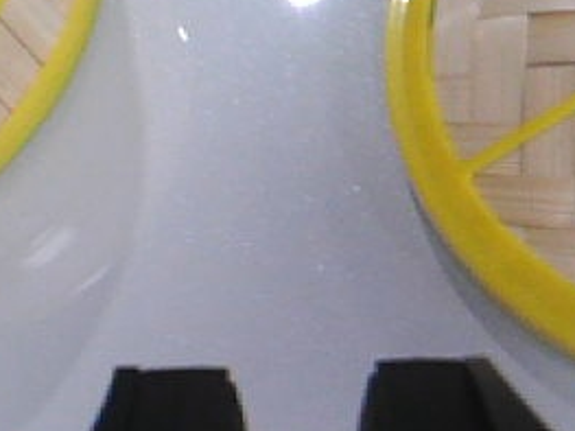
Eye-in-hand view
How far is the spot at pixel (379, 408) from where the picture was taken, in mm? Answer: roughly 111mm
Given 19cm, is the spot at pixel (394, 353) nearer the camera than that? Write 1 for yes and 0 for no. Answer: 0
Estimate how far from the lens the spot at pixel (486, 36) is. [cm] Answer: roughly 31.7cm
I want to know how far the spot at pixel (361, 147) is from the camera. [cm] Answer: roughly 34.0cm
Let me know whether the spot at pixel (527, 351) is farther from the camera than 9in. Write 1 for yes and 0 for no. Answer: 1
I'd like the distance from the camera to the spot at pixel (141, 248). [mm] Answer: roughly 342mm
